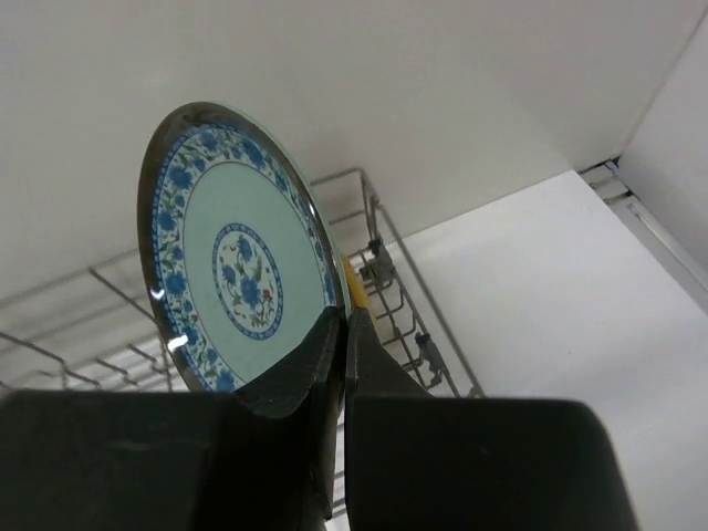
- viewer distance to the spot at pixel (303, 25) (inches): 11
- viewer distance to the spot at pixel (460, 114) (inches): 16
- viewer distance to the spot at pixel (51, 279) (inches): 15
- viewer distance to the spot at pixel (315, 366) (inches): 4
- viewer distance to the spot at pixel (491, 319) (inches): 19
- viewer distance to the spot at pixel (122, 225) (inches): 14
